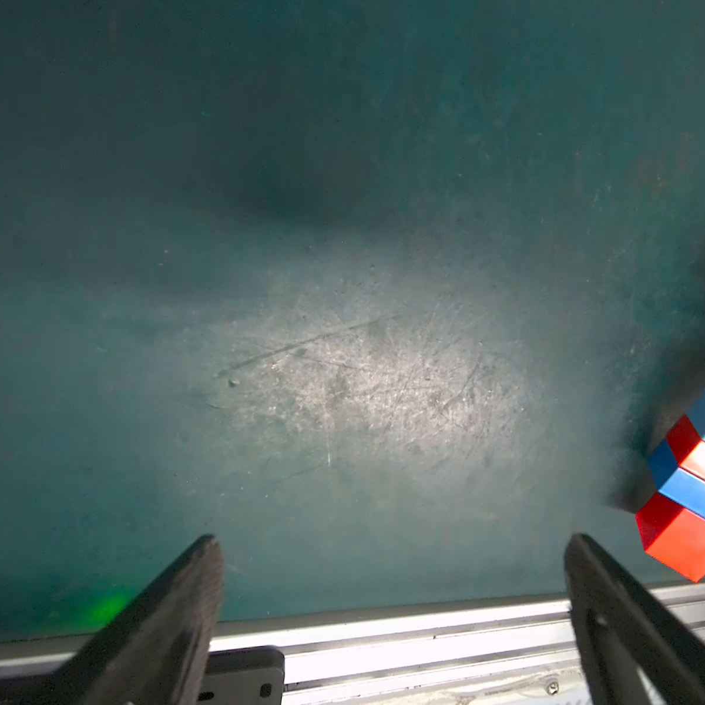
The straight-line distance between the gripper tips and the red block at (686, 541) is 9 inches.
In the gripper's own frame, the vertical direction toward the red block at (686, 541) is down.
